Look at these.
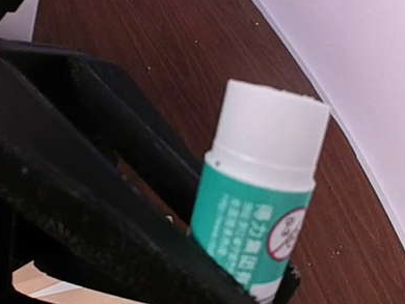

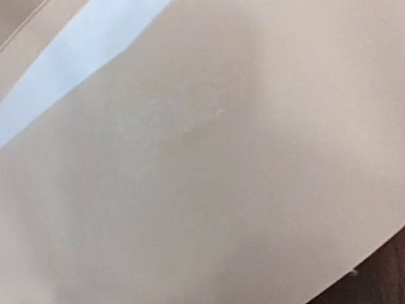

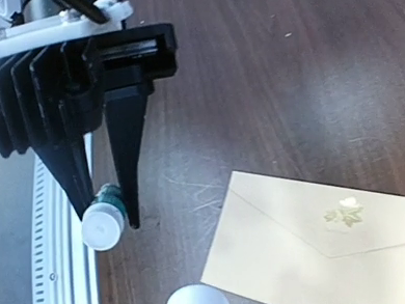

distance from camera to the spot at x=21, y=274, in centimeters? 44.4 cm.
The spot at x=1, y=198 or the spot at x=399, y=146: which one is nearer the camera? The spot at x=399, y=146.
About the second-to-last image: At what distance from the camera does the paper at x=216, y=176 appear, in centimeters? 8.8 cm.
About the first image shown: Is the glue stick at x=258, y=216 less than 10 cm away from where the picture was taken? Yes.
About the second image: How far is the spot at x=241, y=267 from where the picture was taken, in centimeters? 9.0 cm.
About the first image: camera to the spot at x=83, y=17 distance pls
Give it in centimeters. 53.1 cm.
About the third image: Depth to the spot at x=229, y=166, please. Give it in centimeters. 34.3 cm.
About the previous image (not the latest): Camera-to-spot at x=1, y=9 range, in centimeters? 8.5 cm.
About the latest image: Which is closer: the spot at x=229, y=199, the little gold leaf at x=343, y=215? The little gold leaf at x=343, y=215.
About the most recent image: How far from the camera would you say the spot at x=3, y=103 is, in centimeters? 8.1 cm.
